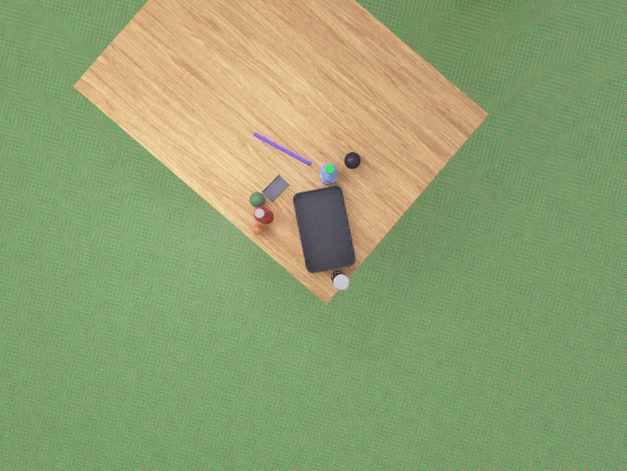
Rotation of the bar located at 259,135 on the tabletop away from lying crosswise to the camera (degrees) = 28
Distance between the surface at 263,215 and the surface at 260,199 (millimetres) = 126
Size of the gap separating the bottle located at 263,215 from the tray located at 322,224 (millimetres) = 81
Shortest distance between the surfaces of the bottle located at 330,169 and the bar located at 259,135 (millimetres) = 48
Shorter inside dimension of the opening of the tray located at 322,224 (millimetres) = 176
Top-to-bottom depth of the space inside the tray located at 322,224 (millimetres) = 30
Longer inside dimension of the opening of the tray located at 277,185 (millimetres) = 87
